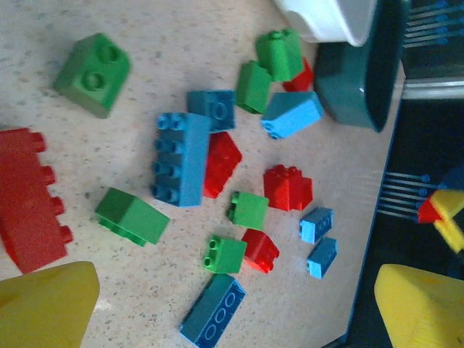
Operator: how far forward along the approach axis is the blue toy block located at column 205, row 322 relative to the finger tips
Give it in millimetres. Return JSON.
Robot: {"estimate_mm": 87}
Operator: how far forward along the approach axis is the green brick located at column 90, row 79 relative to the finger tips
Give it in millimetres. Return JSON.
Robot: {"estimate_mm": 73}
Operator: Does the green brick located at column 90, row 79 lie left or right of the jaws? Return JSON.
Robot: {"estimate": "left"}
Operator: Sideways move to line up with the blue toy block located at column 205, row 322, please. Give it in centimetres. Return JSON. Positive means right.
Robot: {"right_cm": -2.5}
